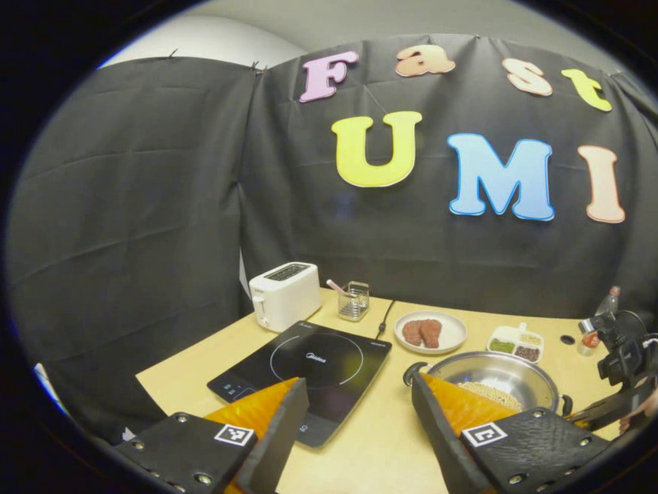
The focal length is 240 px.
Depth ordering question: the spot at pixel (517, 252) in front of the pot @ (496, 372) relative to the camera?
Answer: No.
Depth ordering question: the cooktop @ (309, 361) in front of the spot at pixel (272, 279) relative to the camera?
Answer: Yes.
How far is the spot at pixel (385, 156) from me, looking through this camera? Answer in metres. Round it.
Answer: 0.78 metres.
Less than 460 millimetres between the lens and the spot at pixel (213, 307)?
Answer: No.
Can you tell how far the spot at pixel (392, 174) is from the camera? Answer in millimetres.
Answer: 774 millimetres.
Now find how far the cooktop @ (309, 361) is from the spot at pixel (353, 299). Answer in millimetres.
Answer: 295 millimetres.
